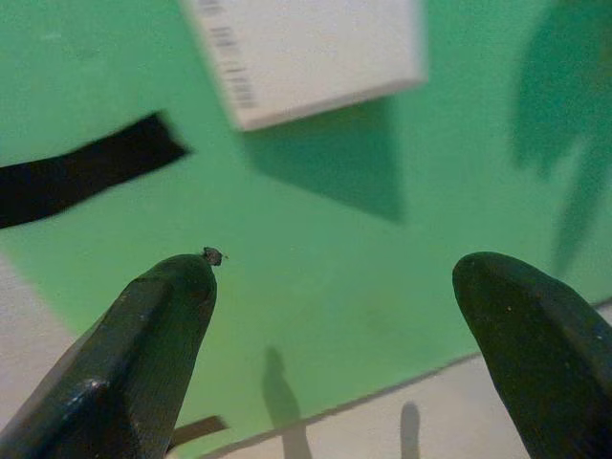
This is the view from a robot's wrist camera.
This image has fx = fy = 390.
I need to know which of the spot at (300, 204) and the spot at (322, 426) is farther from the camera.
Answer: The spot at (322, 426)
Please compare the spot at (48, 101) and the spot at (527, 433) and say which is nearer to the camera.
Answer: The spot at (527, 433)
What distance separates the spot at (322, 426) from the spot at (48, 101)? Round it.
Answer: Roughly 23 cm
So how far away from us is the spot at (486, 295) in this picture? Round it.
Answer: Roughly 9 cm
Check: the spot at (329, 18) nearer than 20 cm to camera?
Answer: Yes
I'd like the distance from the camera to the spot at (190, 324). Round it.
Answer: Roughly 8 cm
